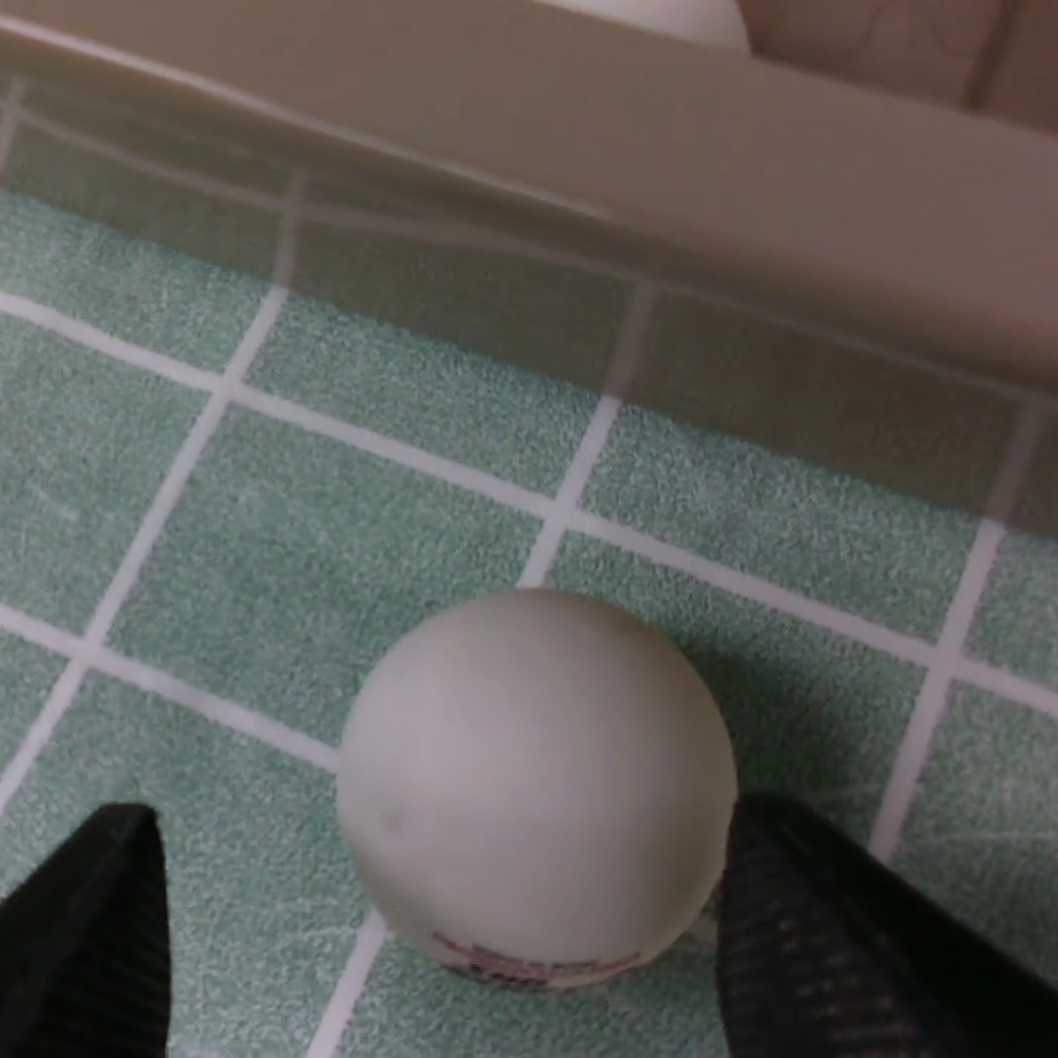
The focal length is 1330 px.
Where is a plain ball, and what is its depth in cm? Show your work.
Location: (538, 781)
Edges: (499, 982), (570, 593)
Size in the image = sqrt((570 - 499)^2 + (982 - 593)^2) = 395 px
Real size: about 3.8 cm
Distance from the camera = focal length * real size / size in the image = 1330 * 3.8 / 395 = 12.8 cm
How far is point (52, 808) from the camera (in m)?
0.16
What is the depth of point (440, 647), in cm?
12.8
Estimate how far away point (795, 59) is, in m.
0.19
